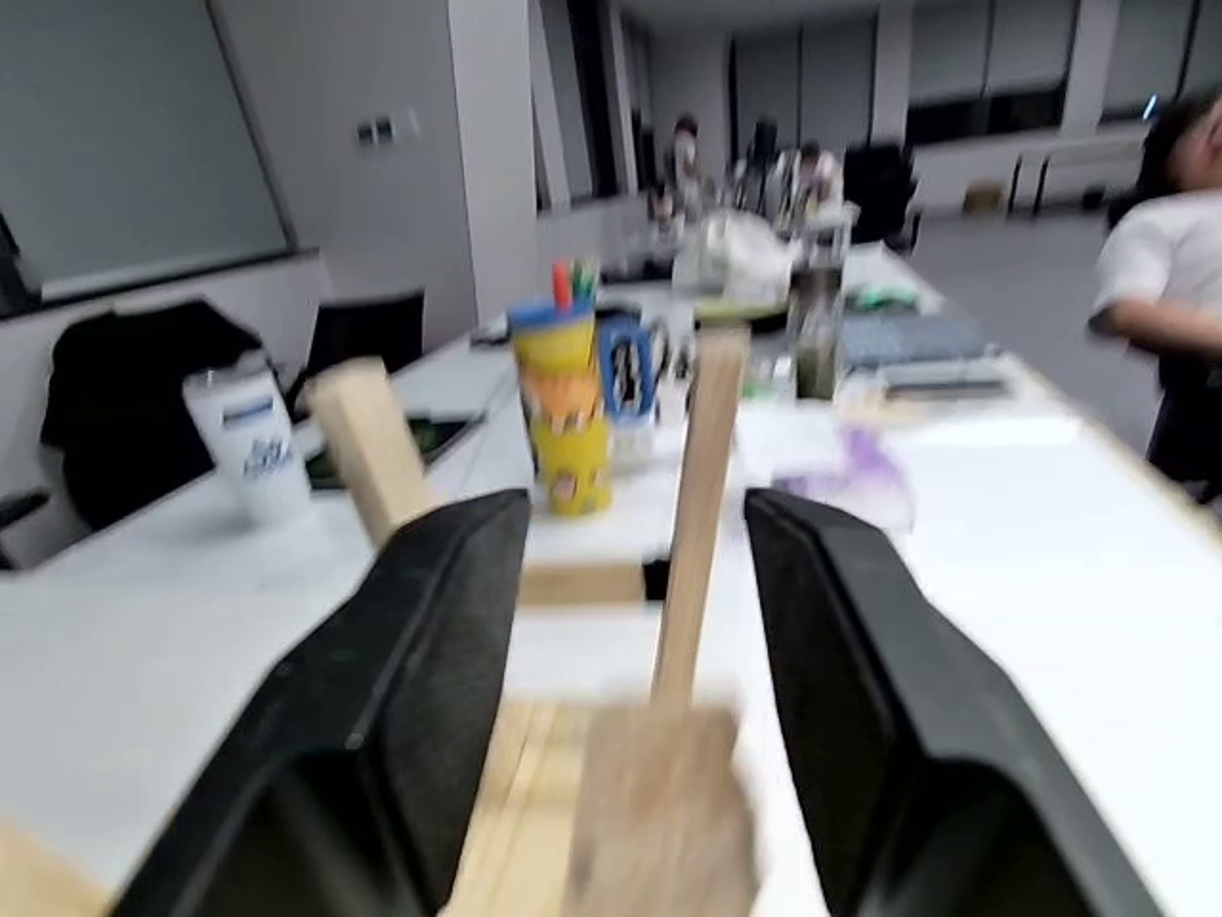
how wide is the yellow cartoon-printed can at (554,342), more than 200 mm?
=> no
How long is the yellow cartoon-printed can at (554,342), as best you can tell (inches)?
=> 8.1 in
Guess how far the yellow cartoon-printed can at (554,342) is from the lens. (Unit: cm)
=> 51.4 cm
